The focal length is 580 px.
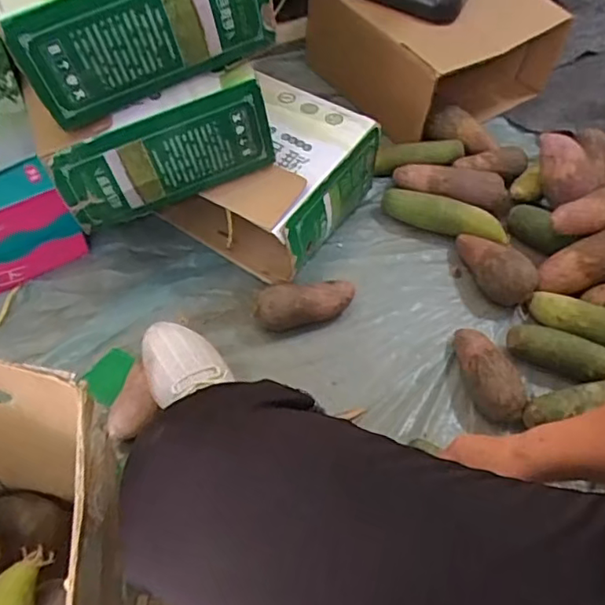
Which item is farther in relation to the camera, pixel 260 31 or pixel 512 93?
pixel 512 93

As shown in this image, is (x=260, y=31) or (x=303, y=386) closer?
(x=260, y=31)

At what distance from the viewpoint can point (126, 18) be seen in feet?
1.919

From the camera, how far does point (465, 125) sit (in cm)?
104.8

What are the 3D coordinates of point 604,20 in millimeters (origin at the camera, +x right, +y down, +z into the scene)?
(729, -681, 1404)

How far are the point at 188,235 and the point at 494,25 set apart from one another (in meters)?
0.656

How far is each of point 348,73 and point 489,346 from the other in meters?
0.623

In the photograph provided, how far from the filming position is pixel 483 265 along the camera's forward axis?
862mm

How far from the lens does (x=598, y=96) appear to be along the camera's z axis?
121.4 centimetres

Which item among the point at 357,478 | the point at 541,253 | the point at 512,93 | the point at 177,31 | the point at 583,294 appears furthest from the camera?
the point at 512,93

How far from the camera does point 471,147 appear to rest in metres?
1.055

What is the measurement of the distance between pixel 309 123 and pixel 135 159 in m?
0.280

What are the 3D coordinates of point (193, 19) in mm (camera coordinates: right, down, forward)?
(-116, -301, 618)

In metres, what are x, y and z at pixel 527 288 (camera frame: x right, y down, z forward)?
(0.327, -0.020, 0.846)

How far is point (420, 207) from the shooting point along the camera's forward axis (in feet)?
3.140

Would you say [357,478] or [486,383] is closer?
[357,478]

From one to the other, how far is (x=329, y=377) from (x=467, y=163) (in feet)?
1.569

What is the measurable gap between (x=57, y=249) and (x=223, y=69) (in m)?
0.347

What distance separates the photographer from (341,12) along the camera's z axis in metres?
1.055

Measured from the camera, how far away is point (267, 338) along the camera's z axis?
0.814 metres

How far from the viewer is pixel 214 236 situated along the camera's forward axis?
89.9 cm

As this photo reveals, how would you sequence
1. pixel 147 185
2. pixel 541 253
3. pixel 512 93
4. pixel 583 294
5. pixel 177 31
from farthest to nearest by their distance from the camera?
pixel 512 93 > pixel 541 253 > pixel 583 294 > pixel 147 185 > pixel 177 31

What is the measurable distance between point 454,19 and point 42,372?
3.122ft
